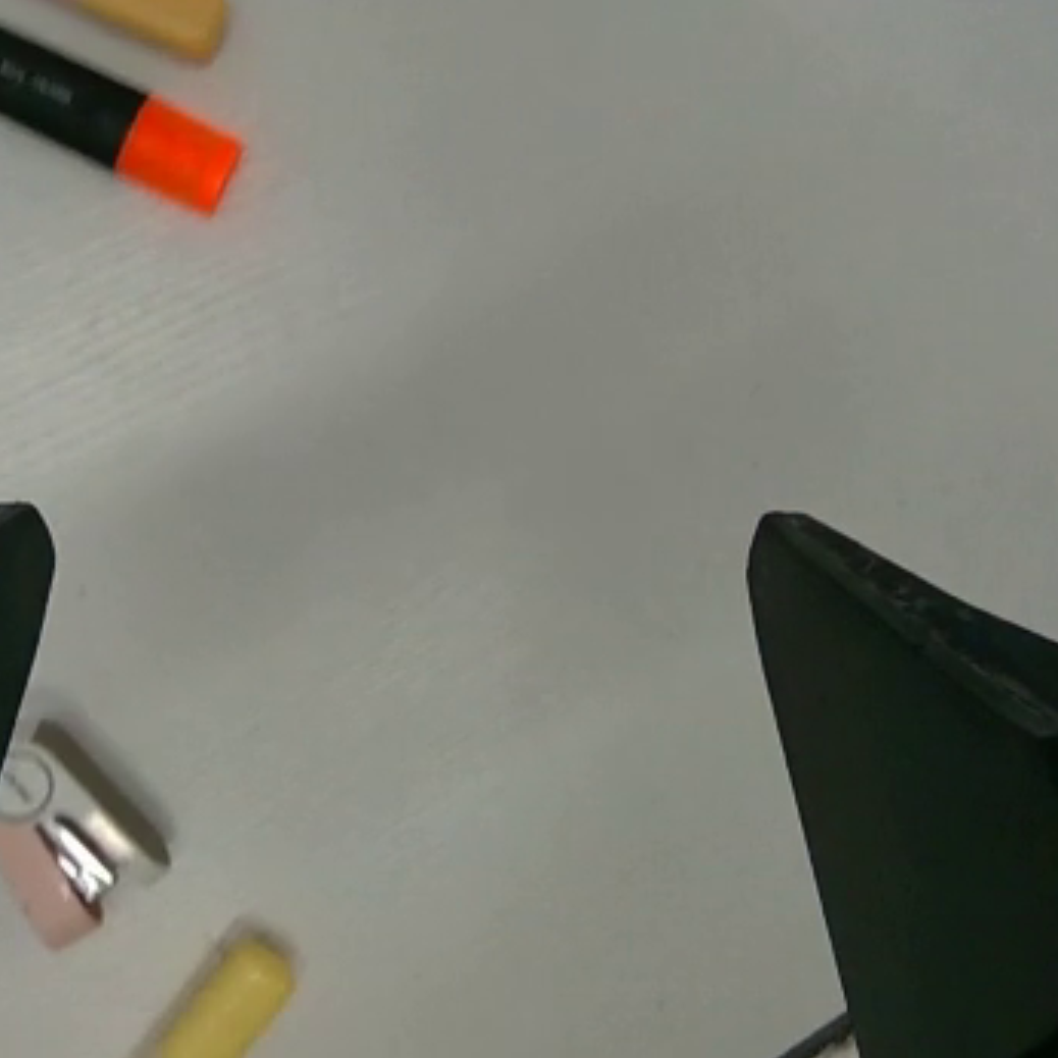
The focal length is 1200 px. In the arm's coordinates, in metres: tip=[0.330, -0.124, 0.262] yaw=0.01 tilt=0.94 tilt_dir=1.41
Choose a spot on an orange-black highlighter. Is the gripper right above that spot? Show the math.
Orange-black highlighter: pixel (154, 145)
Where the gripper would land: (268, 472)
Gap right in the image ~ -0.036 m
Gap up in the image ~ 0.101 m
Image right, in the arm's axes = (cos(yaw), sin(yaw)) = (cos(0.01), sin(0.01)) = (1.000, 0.010)
Image up, in the arm's axes = (-sin(yaw), cos(yaw)) = (-0.010, 1.000)
Move = gap right * image right + gap up * image up = -0.036 * (1.000, 0.010) + 0.101 * (-0.010, 1.000) = (-0.037, 0.101) m
New position = tip + move = (0.330, -0.124) + (-0.037, 0.101) = (0.293, -0.023) m
Distance to move = sqrt((-0.037)**2 + 0.101**2) = 0.108 m
Lined up (within 0.02 m)? 0.108 >= 0.02, so no
